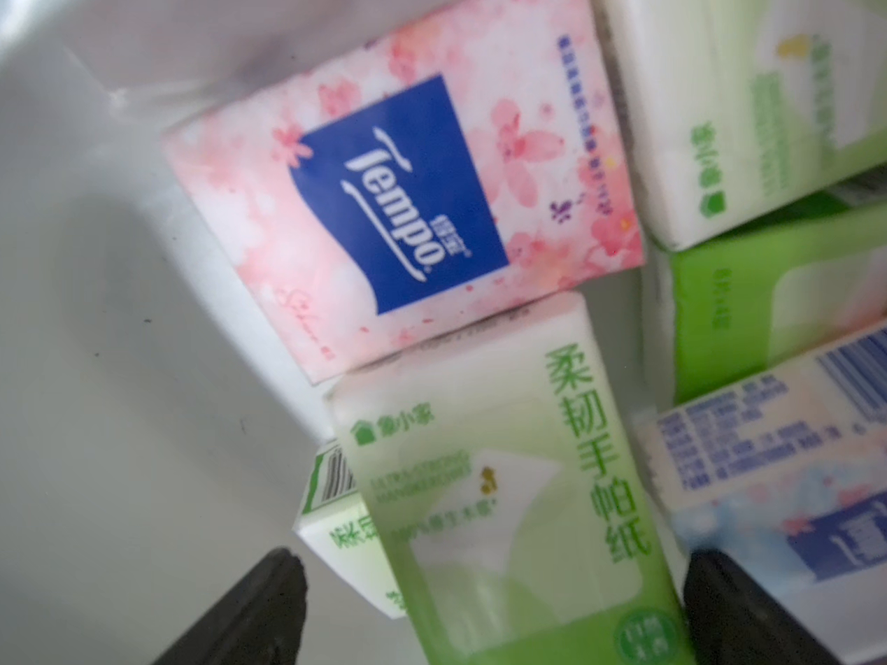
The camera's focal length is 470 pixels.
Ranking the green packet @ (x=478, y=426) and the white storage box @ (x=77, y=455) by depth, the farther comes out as the white storage box.
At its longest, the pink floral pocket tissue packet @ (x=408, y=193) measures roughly 7.2 centimetres.
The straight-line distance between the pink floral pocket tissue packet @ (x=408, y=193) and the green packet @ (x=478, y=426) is 4.1 centimetres.
